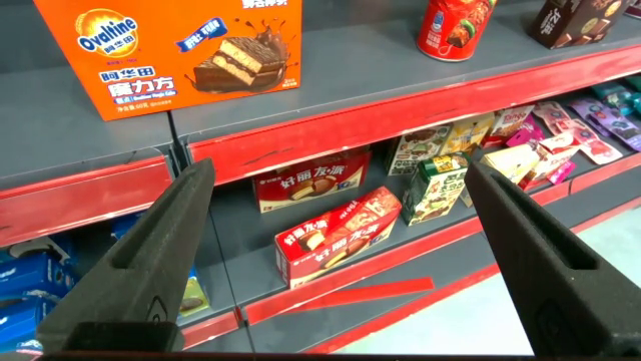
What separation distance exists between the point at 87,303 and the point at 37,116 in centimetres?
30.4

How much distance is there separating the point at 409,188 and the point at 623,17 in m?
0.43

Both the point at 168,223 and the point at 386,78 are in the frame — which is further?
the point at 386,78

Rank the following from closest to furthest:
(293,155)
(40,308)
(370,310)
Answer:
(293,155) → (40,308) → (370,310)

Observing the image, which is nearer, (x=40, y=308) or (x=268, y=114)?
(x=268, y=114)

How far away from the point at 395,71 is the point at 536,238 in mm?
310

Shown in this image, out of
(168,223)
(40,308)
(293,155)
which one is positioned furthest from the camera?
(40,308)

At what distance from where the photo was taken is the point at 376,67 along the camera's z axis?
363 mm

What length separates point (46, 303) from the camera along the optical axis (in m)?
0.46

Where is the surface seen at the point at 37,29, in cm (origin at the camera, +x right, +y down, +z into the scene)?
(-31.8, -17.2, 36.6)

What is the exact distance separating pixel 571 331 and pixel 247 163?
0.941 ft

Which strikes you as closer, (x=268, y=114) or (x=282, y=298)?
(x=268, y=114)

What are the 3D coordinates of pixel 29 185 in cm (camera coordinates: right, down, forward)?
(-22.2, 0.3, 24.9)

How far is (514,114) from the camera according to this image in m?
0.77

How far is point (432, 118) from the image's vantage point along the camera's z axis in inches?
15.02

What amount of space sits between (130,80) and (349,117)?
202mm

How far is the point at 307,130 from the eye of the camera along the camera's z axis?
13.05 inches

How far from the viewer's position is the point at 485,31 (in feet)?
1.41

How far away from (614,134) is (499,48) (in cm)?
79.9

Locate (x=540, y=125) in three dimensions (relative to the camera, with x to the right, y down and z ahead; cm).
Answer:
(63.7, -15.7, 91.6)

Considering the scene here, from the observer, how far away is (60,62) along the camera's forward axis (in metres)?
0.33

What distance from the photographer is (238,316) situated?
0.61 m

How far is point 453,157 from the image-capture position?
63.9 cm
